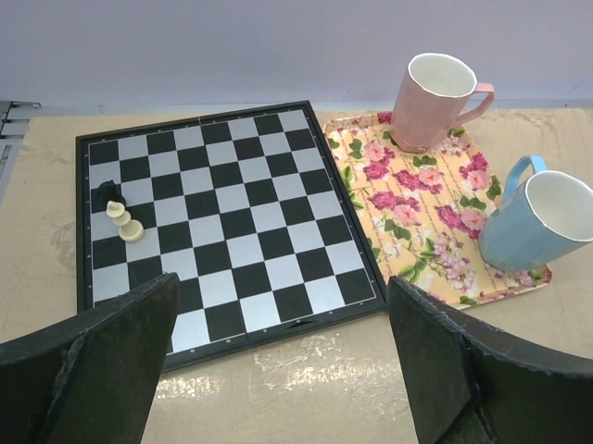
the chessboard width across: 31.3 cm
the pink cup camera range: 41.0 cm
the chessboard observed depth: 41.8 cm
